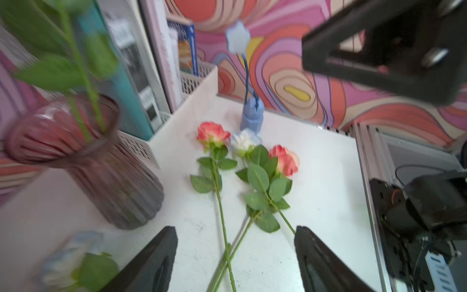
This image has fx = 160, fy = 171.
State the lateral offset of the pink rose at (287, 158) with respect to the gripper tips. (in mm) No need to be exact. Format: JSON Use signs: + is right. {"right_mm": 121}
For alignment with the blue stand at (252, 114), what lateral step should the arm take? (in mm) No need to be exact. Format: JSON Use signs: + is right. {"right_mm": 48}
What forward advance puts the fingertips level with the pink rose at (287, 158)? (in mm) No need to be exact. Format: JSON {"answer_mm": 251}
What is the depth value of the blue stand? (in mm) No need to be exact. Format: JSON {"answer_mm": 429}
